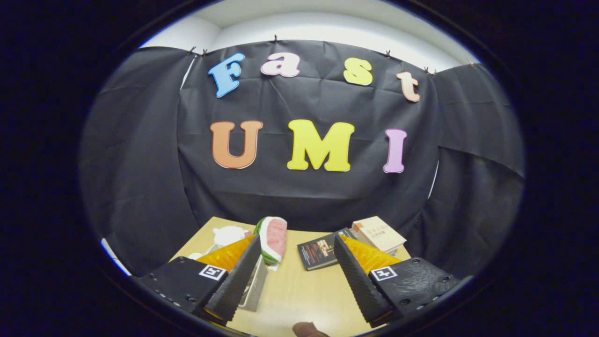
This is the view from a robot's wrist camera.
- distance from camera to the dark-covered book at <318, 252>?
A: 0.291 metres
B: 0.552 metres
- B
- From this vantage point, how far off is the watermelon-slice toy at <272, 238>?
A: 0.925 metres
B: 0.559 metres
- B
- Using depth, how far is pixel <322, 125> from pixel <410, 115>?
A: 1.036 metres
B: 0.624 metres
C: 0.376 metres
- B
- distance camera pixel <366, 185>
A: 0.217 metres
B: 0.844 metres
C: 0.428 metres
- B
